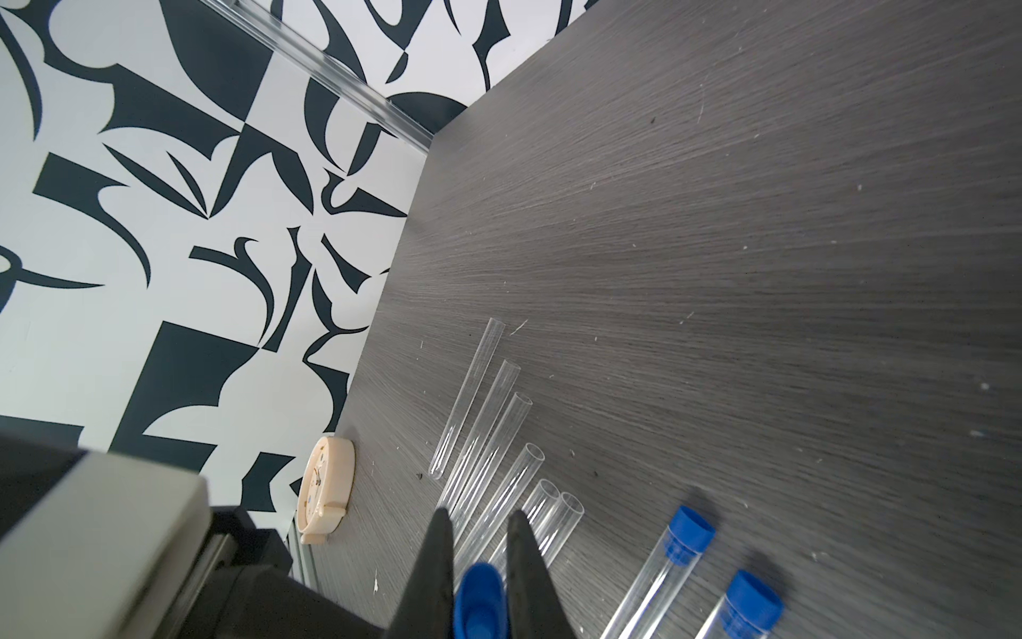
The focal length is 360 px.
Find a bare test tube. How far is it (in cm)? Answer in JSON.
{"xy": [495, 327], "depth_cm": 34.3}
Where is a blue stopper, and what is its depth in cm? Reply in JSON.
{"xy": [693, 533], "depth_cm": 15.6}
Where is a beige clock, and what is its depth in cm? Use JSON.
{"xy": [324, 493], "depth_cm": 48.6}
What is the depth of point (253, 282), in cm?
61.7
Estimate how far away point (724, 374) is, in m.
0.175
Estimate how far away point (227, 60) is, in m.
0.577
